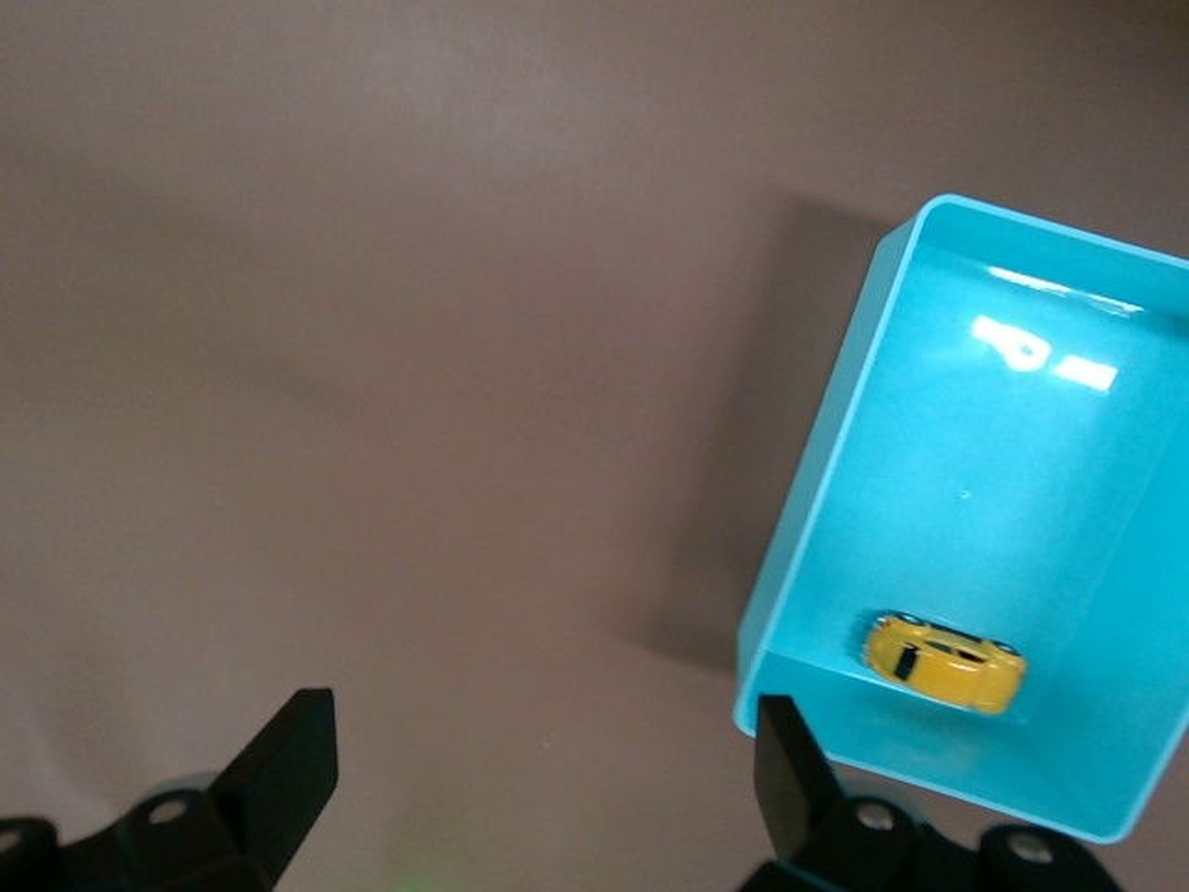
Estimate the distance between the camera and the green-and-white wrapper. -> No green-and-white wrapper in this image.
How far should the jaws open to grab the yellow beetle car? -> 4.8 centimeters.
